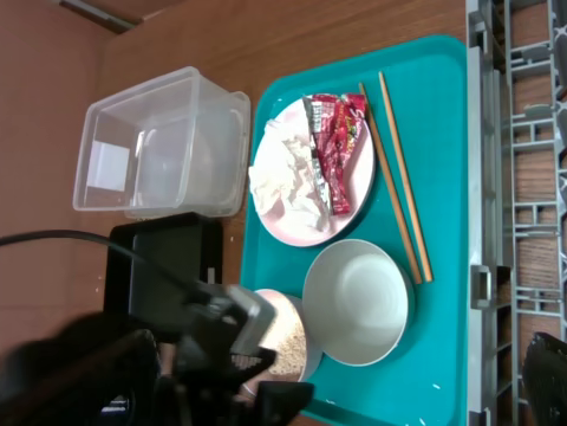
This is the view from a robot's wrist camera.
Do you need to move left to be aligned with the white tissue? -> Yep
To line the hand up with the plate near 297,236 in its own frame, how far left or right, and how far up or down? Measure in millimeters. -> 53 left, then 149 down
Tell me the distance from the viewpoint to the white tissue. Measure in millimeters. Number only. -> 485
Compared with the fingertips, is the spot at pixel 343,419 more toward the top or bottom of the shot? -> Bottom
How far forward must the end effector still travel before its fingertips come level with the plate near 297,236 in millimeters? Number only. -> 338
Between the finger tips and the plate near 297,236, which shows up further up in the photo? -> The plate near 297,236
